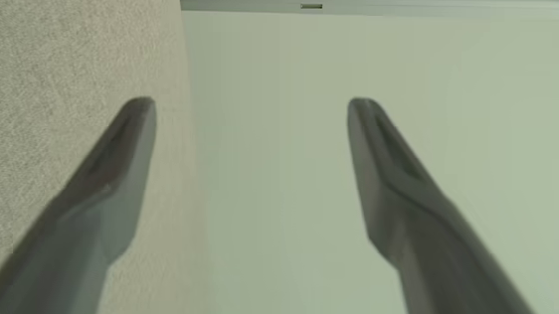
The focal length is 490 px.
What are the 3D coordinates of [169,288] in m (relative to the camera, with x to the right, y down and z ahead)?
(-0.091, 0.109, 0.419)

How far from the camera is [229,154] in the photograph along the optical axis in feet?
3.15

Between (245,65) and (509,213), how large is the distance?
57.9 cm

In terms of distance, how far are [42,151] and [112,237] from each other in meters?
0.15

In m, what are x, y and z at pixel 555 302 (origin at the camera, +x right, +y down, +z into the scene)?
(0.595, 0.309, 1.135)

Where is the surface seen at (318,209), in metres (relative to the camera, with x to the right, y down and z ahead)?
(0.083, 0.103, 1.039)

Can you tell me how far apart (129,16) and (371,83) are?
602 millimetres

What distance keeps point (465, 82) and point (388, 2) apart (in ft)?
0.63

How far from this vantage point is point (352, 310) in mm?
1244

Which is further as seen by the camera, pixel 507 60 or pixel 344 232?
pixel 344 232

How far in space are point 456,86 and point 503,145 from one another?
15.2 centimetres

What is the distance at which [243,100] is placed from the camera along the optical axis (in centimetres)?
88.0

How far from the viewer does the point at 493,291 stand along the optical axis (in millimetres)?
67

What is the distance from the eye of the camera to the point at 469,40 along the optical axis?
0.76 meters

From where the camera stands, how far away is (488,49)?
76.4 centimetres

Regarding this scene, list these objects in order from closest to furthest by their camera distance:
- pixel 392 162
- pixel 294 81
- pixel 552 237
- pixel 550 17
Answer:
pixel 392 162, pixel 550 17, pixel 294 81, pixel 552 237

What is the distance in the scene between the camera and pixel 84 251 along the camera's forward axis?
0.240ft

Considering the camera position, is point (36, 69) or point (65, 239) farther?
point (36, 69)

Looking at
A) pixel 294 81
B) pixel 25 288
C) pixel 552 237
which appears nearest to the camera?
pixel 25 288

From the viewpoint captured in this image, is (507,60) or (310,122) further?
(310,122)

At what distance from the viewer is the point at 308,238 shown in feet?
3.61

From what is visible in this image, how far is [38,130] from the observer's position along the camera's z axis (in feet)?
0.67

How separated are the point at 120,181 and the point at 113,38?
0.691 ft
